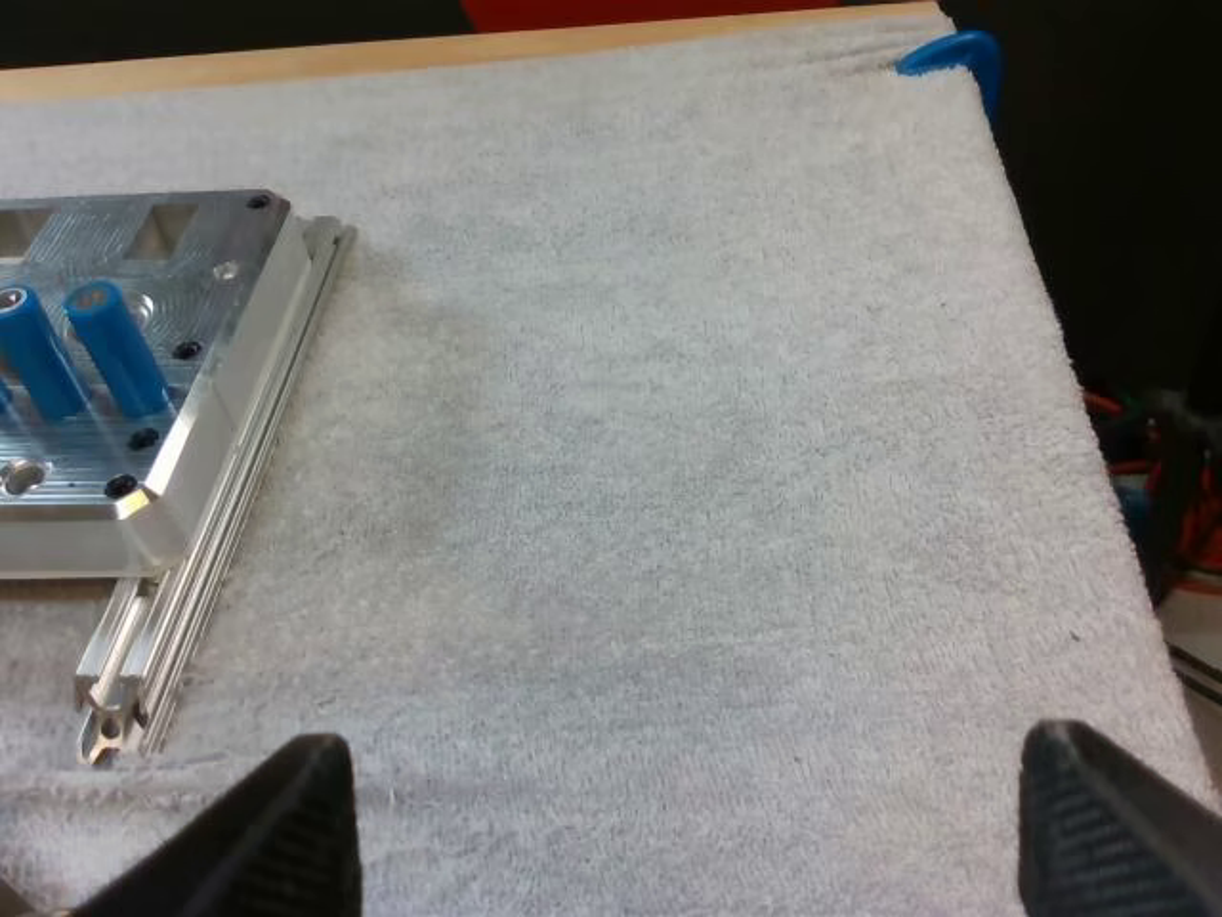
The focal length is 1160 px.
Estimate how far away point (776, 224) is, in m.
0.553
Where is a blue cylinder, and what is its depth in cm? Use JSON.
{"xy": [96, 306], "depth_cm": 39.9}
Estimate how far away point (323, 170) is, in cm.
61.0
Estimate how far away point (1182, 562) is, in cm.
113.3
